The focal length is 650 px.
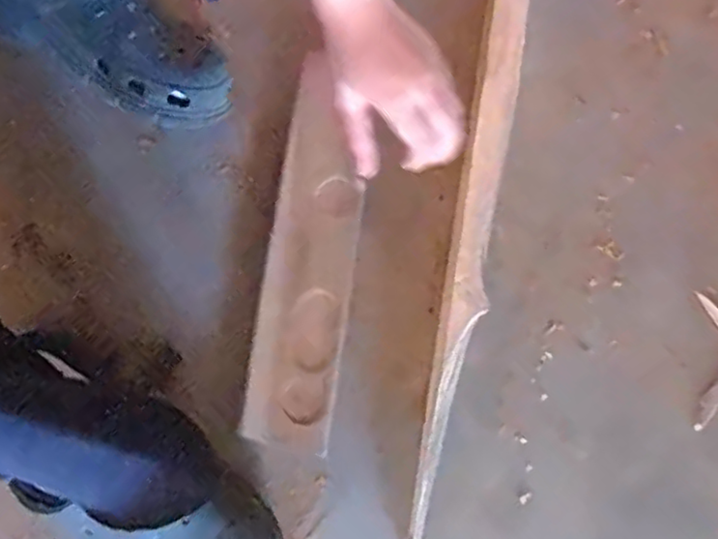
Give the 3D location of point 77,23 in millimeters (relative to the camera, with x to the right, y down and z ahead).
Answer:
(-216, -189, 474)

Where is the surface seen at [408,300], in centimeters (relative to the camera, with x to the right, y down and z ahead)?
(3.9, 2.4, 54.8)

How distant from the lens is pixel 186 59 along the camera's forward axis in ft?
1.624

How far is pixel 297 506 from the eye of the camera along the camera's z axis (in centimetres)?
49.6

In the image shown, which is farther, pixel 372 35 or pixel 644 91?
pixel 644 91

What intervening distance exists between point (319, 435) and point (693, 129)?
41.9 cm

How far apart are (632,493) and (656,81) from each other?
35.4 cm

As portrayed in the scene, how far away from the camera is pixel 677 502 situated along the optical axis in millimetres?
514

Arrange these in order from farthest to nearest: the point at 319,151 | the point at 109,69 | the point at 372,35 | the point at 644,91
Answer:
1. the point at 644,91
2. the point at 319,151
3. the point at 109,69
4. the point at 372,35

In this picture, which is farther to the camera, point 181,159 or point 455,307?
point 181,159

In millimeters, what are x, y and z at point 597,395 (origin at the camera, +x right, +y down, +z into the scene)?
(184, 96, 529)

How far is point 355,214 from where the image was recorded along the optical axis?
1.740ft

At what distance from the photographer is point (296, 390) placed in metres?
0.493

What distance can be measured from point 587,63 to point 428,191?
203mm

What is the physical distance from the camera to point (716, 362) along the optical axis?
54.1 centimetres

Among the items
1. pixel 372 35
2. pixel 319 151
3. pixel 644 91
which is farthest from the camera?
pixel 644 91

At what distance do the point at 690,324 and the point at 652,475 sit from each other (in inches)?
4.82

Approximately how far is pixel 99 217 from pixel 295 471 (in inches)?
10.02

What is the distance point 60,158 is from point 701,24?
588 mm

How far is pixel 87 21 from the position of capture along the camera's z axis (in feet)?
1.548

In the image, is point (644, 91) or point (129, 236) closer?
point (129, 236)

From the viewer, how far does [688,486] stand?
0.518 metres

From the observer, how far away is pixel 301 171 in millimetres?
538
